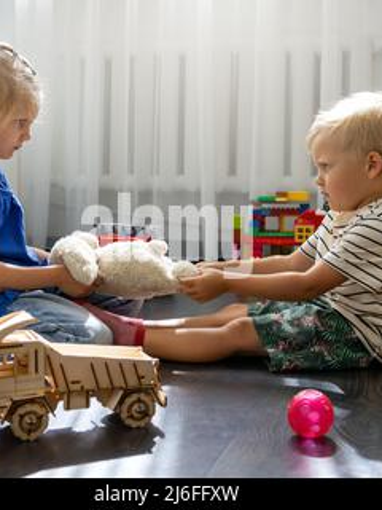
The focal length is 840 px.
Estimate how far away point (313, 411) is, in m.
0.963
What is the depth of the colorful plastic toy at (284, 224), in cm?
240.2
